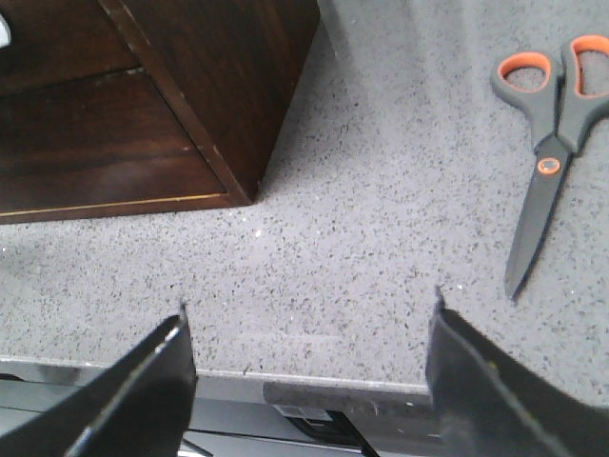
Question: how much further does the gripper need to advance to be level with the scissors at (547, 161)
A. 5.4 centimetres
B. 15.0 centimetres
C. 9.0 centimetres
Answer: B

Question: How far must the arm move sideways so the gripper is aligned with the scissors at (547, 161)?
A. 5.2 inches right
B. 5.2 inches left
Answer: A

